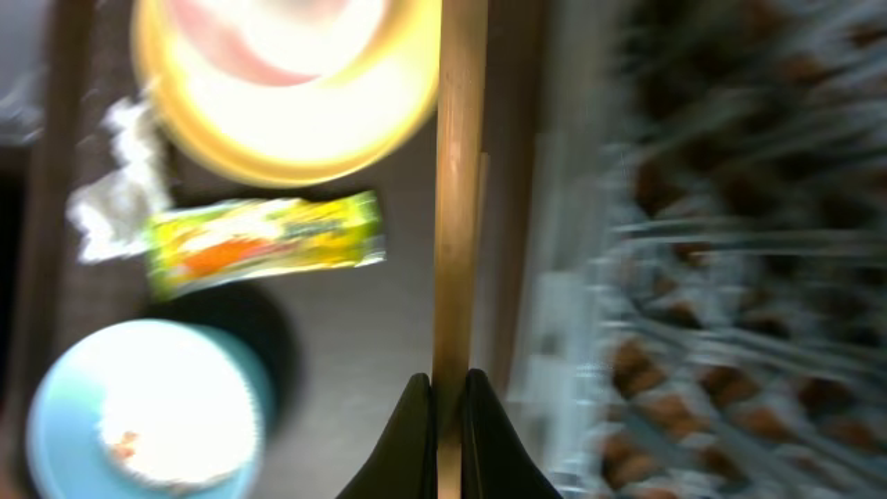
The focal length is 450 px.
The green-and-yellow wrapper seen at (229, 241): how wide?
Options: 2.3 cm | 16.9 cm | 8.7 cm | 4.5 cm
4.5 cm
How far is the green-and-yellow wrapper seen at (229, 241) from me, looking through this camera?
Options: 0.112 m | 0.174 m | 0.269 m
0.269 m
